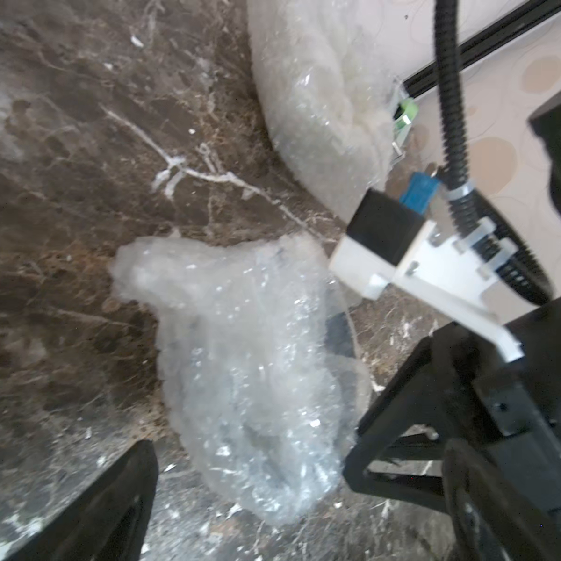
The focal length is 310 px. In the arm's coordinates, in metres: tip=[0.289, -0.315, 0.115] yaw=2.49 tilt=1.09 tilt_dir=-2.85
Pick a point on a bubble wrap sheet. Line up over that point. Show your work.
Bubble wrap sheet: pixel (266, 460)
Where the gripper would land: (144, 433)
Gap right in the image ≈ 0.031 m
Gap up in the image ≈ -0.009 m
Image right, in the arm's axes = (cos(yaw), sin(yaw)) = (cos(2.49), sin(2.49)) = (-0.795, 0.606)
Image up, in the arm's axes = (-sin(yaw), cos(yaw)) = (-0.606, -0.795)
Move = gap right × image right + gap up × image up = 0.031 × (-0.795, 0.606) + (-0.009) × (-0.606, -0.795) = (-0.019, 0.026) m
New position = tip + move = (0.289, -0.315) + (-0.019, 0.026) = (0.270, -0.289) m
Distance to move = √((-0.019)² + 0.026²) = 0.032 m
Already lined up (within 0.02 m)? 0.032 ≥ 0.02, so no
